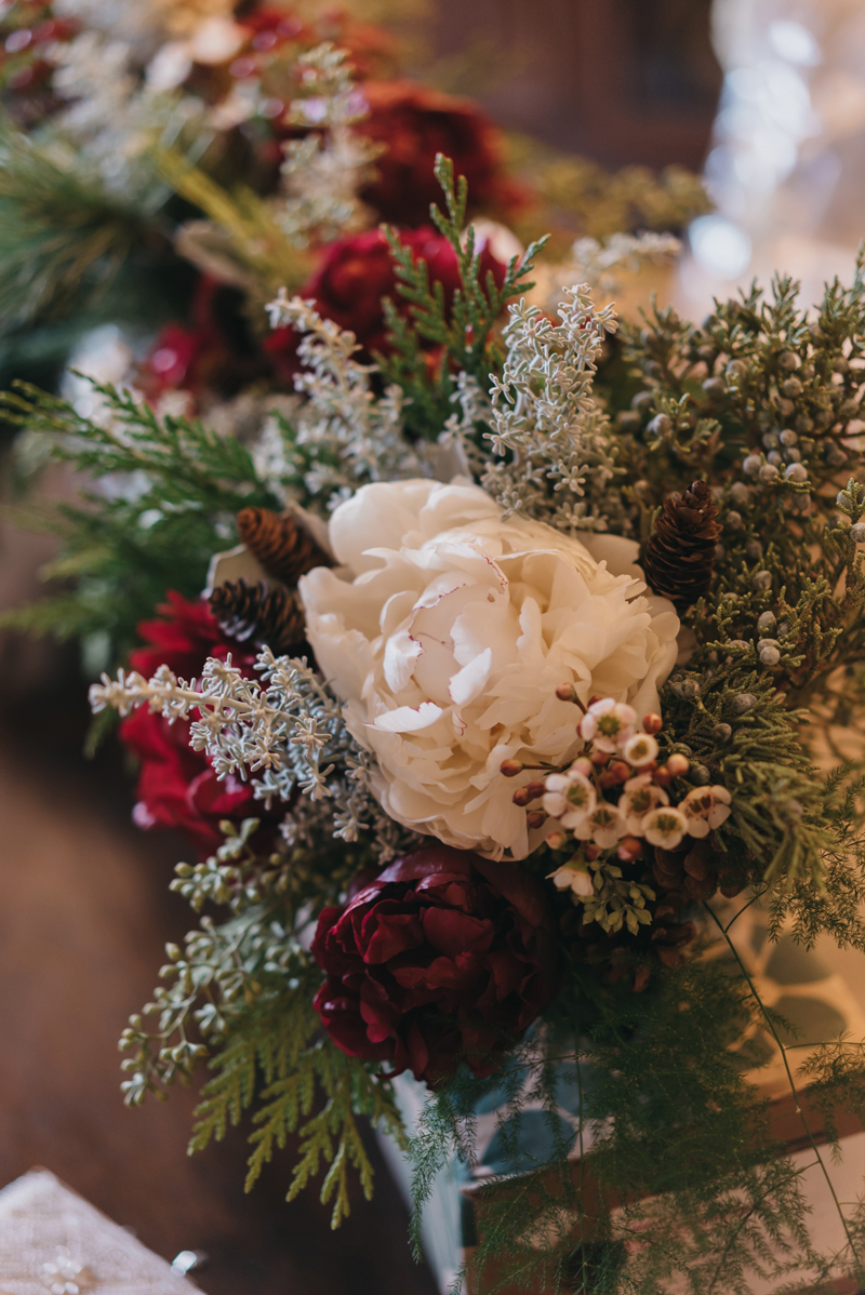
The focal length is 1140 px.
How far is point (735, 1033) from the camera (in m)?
0.342
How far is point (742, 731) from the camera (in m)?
0.309
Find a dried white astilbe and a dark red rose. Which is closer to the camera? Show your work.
Dried white astilbe: pixel (270, 741), depth ≈ 31.3 cm
Dark red rose: pixel (170, 747), depth ≈ 40.0 cm
Depths: 31.3 < 40.0
Answer: dried white astilbe
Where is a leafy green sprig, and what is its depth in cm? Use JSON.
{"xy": [443, 321], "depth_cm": 39.1}
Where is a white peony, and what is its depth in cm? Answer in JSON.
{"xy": [474, 649], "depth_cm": 31.0}
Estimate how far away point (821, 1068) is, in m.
0.333
